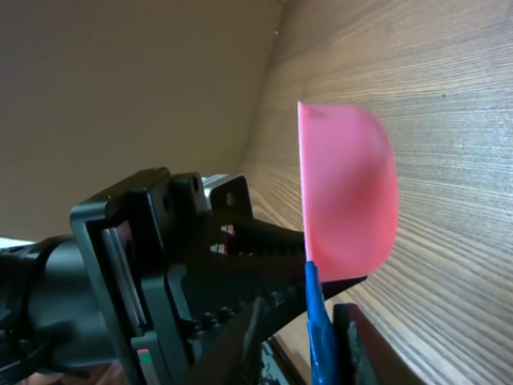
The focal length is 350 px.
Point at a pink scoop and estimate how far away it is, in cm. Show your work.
Position in the image: (350, 176)
Opposite edges: (345, 104), (354, 277)
Apparent span = √((354 − 345)² + (277 − 104)²) = 173 px
Physical span ≈ 6.5 cm
Depth = focal length × physical span / apparent span = 350 × 6.5 / 173 = 13.2 cm
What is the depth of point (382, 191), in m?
0.123
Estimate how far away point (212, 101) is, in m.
0.795
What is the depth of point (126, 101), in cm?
72.3
